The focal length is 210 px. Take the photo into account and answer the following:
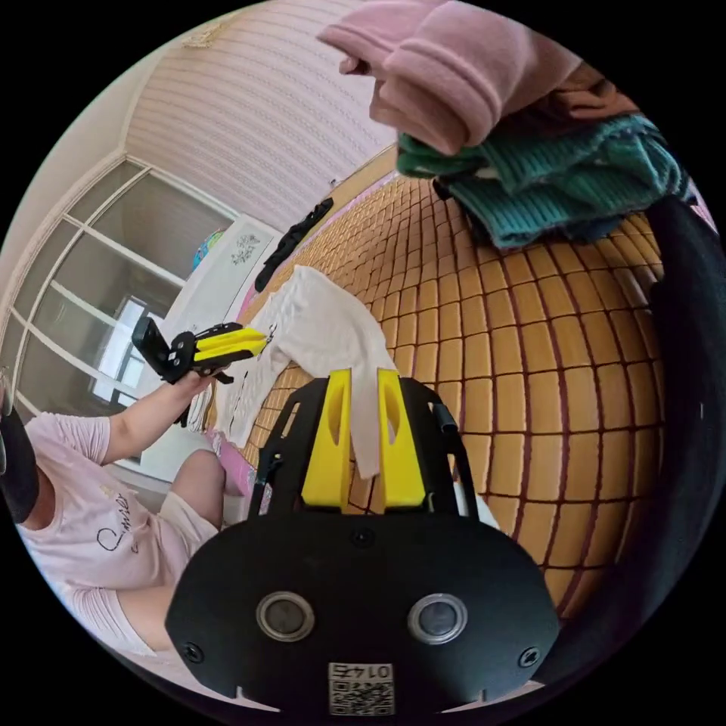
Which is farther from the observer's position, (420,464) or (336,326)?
(336,326)

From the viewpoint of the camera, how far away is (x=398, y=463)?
68 millimetres

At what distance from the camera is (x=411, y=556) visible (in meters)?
0.038

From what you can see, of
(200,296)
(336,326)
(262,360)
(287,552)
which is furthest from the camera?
(200,296)

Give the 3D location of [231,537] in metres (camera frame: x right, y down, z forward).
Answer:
(-0.036, 0.044, 0.040)

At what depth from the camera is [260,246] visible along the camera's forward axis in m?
1.320

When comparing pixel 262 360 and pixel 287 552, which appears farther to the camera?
pixel 262 360

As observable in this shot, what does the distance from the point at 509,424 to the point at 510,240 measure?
0.446 ft

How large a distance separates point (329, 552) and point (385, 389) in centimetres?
7.5

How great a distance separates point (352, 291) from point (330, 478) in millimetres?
303

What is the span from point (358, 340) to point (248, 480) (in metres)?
0.339

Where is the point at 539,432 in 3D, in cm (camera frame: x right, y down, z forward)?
(10.3, 3.6, 9.5)

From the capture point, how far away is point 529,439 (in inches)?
3.86

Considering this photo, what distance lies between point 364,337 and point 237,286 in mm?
1450

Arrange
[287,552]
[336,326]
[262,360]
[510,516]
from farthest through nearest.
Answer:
1. [262,360]
2. [336,326]
3. [510,516]
4. [287,552]

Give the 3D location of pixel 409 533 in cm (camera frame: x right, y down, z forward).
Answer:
(1.1, 4.1, 4.4)

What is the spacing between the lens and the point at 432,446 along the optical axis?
0.073 m

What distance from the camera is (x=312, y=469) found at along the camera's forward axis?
66 mm

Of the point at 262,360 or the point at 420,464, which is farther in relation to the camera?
the point at 262,360

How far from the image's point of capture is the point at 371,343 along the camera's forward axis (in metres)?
0.229

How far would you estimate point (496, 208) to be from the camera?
0.379 ft

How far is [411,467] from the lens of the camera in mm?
66
